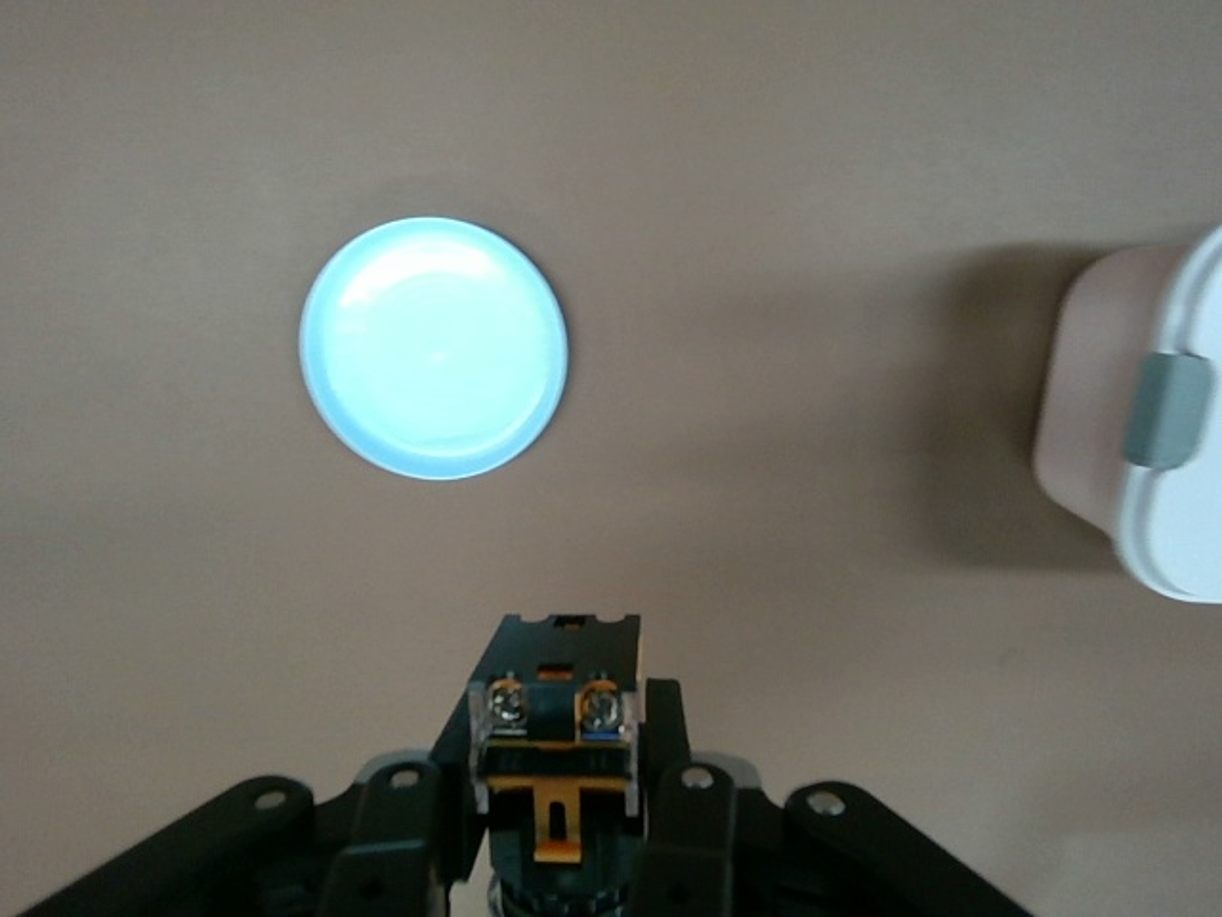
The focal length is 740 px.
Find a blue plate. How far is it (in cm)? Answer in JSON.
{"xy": [434, 344], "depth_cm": 53.8}
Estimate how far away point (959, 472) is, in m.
0.583
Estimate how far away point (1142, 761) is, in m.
0.658
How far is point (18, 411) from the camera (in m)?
0.542
